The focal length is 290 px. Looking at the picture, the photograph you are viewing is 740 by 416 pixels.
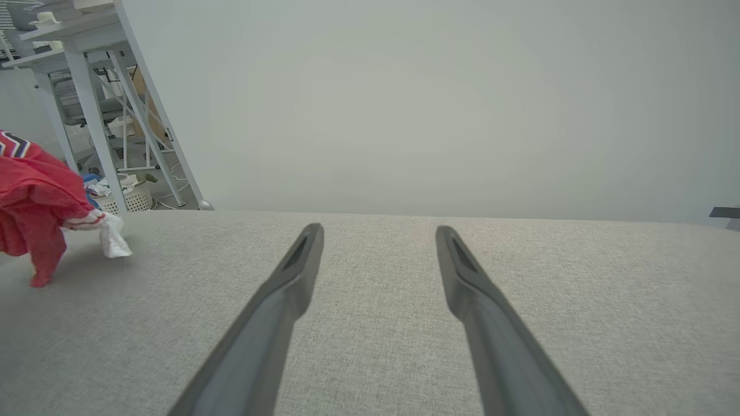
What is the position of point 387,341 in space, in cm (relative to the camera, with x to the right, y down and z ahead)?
(1.4, 10.5, 22.0)

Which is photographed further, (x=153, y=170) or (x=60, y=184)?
(x=153, y=170)

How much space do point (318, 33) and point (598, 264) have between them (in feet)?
1.765

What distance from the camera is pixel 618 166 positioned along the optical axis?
0.478 metres

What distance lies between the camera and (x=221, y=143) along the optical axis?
2.285 feet

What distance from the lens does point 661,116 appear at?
0.427 meters

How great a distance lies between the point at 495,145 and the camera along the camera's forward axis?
0.518 m

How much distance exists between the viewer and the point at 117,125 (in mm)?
2282

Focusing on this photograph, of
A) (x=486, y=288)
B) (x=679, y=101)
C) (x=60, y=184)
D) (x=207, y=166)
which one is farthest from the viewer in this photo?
(x=207, y=166)

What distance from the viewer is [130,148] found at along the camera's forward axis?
2289 mm

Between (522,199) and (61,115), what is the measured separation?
2110 millimetres

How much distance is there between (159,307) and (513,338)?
327 millimetres

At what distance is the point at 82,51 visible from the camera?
0.873 metres

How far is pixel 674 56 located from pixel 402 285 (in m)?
0.518

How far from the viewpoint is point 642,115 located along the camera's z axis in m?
0.434

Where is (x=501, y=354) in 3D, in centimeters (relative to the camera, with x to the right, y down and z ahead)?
(2.9, 3.3, 6.3)

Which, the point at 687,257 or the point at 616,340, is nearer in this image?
the point at 616,340

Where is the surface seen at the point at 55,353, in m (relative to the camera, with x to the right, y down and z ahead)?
(-0.282, 0.133, 0.238)

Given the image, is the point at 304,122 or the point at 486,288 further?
the point at 304,122

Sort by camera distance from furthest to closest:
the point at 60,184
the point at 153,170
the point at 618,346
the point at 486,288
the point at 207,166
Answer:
the point at 153,170
the point at 207,166
the point at 60,184
the point at 618,346
the point at 486,288

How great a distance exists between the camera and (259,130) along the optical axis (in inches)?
25.38

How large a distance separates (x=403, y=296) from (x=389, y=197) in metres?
0.386

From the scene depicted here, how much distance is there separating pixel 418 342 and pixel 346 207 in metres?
0.481
